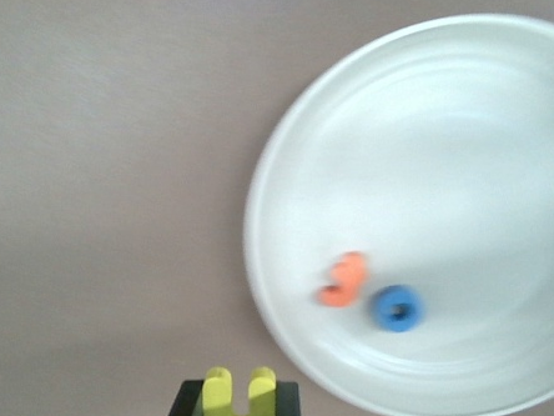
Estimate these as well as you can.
**Quick one: depth of the beige plate at (495, 158), in millimeters? No need to be exact. Answer in a sentence.**
The beige plate at (495, 158) lies at roughly 238 millimeters from the camera.

**Check whether the distance from the camera to the spot at (485, 235) is below 400 millimeters. (yes/no)**
Yes

**i need the depth for the spot at (236, 266)
Answer in millimeters. No need to be exact. Tell me briefly.**
The spot at (236, 266) sits 263 millimeters from the camera.

**How far is the spot at (338, 267) from me, looking through this camera, in millimeters? No need to be exact. Answer in a sentence.**
From the lens, the spot at (338, 267) is about 250 millimeters away.

**Guess how far the spot at (281, 60) is from the lens. Answer in millimeters. No need to be exact. Answer in a sentence.**
The camera is separated from the spot at (281, 60) by 239 millimeters.

**What's the depth to the spot at (522, 315), in millimeters? No need to be exact. Answer in a sentence.**
The image puts the spot at (522, 315) at a depth of 254 millimeters.

**the depth at the spot at (393, 271), in millimeters? No need to be exact. Answer in a sentence.**
In this image, the depth of the spot at (393, 271) is roughly 253 millimeters.

